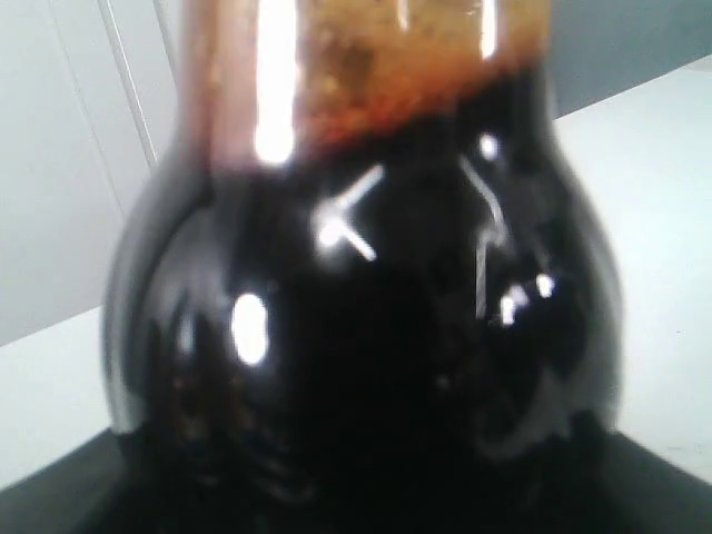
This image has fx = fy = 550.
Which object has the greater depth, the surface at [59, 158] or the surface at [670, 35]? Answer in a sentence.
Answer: Between the surface at [59, 158] and the surface at [670, 35], the more distant from the lens is the surface at [670, 35].
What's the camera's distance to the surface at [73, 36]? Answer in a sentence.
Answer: The distance between the lens and the surface at [73, 36] is 66.6 centimeters.
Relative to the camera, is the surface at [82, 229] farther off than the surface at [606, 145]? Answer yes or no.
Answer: yes
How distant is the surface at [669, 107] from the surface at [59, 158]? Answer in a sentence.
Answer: distance from the surface at [59, 158] to the surface at [669, 107] is roughly 72.9 centimeters
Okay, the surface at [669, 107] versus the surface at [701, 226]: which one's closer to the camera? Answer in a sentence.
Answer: Of the surface at [669, 107] and the surface at [701, 226], the lower depth value goes to the surface at [701, 226].
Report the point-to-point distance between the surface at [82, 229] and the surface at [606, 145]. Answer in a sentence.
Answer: From the surface at [82, 229] to the surface at [606, 145] it is 65.9 centimeters.
